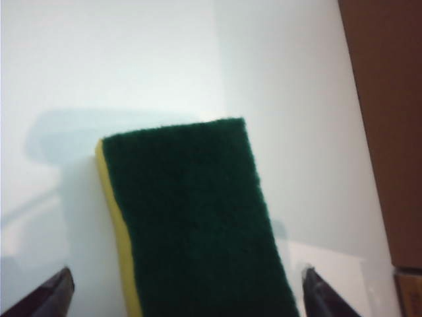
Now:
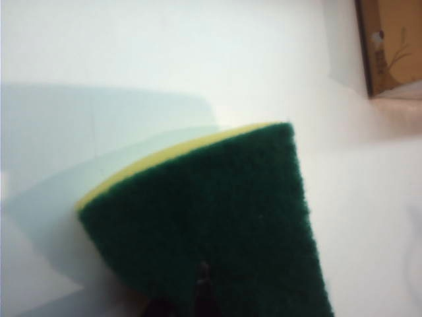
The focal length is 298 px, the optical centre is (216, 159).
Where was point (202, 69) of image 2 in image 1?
out of view
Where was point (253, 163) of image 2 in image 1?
moved
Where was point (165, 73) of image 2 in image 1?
out of view
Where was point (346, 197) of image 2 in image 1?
out of view
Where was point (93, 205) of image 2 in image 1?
on the gripper
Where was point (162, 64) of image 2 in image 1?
out of view
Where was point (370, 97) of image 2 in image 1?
out of view
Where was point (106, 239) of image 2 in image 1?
on the gripper
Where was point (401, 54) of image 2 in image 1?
out of view
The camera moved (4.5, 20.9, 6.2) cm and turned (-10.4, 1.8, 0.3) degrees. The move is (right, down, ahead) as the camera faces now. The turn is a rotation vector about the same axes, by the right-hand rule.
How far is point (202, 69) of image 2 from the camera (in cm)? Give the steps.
Match in image 1: out of view, so can't triangulate
Estimated depth: about 11.9 cm
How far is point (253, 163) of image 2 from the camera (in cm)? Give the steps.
Match in image 1: it moved, so can't triangulate
Estimated depth: about 9.4 cm
